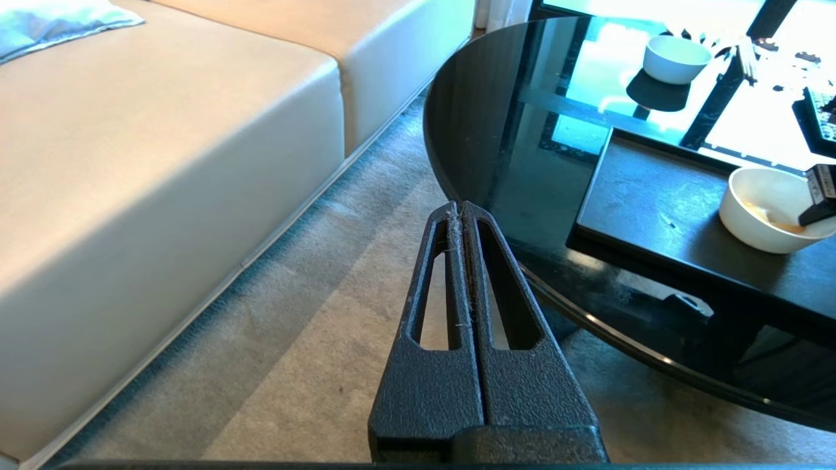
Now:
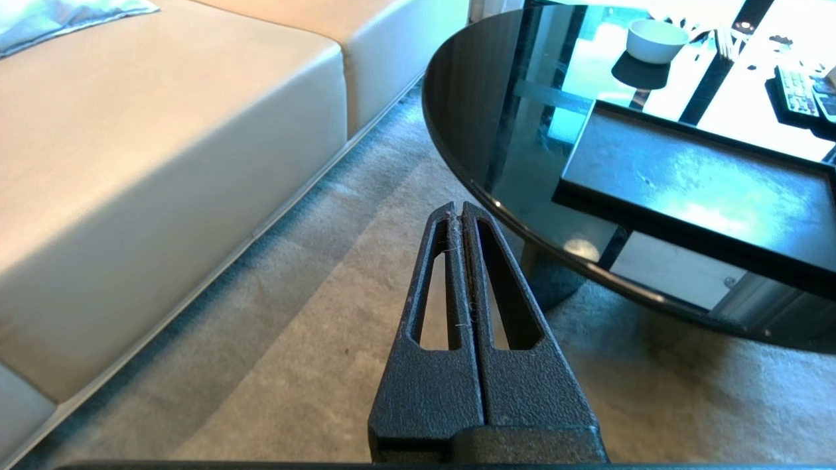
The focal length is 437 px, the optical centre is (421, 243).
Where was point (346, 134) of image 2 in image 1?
[343, 152]
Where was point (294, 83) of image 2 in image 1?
[286, 103]
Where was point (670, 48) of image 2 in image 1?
[692, 68]
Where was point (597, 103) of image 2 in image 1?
[614, 131]
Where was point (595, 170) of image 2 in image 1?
[614, 210]
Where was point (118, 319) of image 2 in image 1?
[88, 367]
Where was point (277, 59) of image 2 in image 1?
[268, 78]
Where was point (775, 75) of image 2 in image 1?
[804, 97]
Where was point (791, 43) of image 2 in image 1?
[819, 61]
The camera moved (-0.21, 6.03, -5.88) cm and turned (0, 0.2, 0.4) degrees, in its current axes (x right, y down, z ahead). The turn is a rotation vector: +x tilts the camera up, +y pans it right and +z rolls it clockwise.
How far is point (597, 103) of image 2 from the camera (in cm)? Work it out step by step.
In image 1: (614, 131)
Lens distortion: small
Corrected for the turn = (614, 131) rotated by (0, -0.2, -0.4) degrees = (611, 130)
Shift in y = 130 − 103 = 27 px
Pixels from centre = 130 − 243 = -113 px
Depth = (focal length × move down − pixels from centre × move ahead) ÷ shift = (437 × 6.03 − (-113) × (-5.88)) ÷ 27 = (2635.11 − 664.44) ÷ 27 = 1970.67 ÷ 27 = 73.0 cm
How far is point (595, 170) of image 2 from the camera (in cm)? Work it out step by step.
In image 1: (614, 210)
Lens distortion: small
Corrected for the turn = (614, 210) rotated by (0, -0.2, -0.4) degrees = (612, 209)
Shift in y = 209 − 170 = 39 px
Pixels from centre = 209 − 243 = -34 px
Depth = (focal length × move down − pixels from centre × move ahead) ÷ shift = (437 × 6.03 − (-34) × (-5.88)) ÷ 39 = (2635.11 − 199.92) ÷ 39 = 2435.19 ÷ 39 = 62.4 cm
